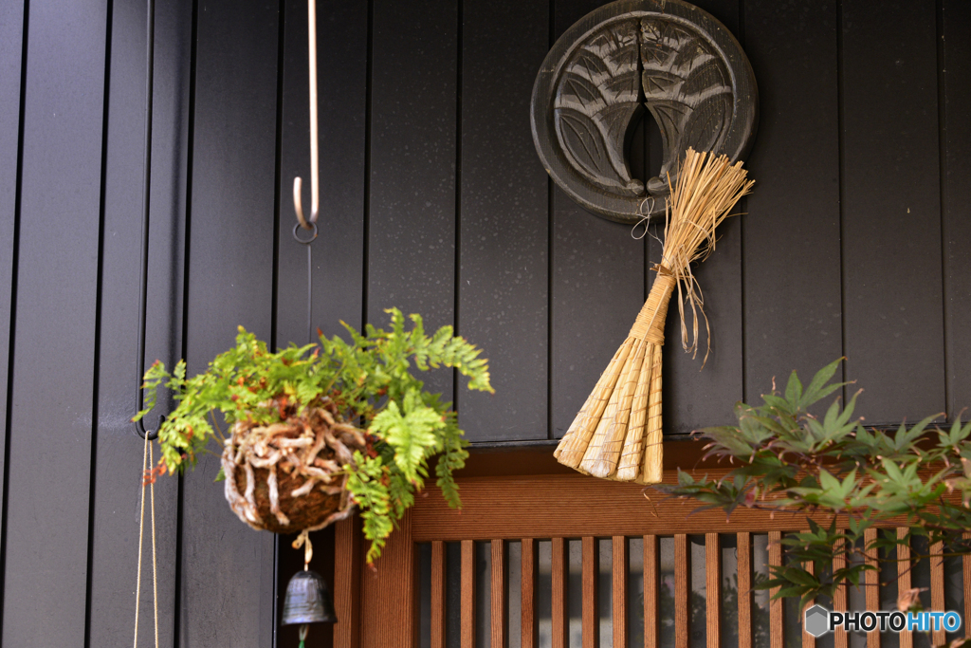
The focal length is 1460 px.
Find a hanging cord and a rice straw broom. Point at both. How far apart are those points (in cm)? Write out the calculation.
Hanging cord: pixel (308, 275), depth ~ 197.7 cm
Rice straw broom: pixel (638, 361), depth ~ 195.4 cm
Offset in the image plane ~ 45.9 cm
Depth offset = 197.7 - 195.4 = 2.3 cm
Straight-line distance = sqrt(offset in the image plane**2 + depth offset**2) = sqrt(45.9**2 + 2.3**2) = 46.0 cm
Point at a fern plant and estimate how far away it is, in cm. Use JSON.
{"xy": [338, 397], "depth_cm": 171.6}
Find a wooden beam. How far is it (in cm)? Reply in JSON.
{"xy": [563, 504], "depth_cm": 216.1}
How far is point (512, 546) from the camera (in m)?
2.251
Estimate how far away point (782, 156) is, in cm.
199.6
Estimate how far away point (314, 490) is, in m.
1.647
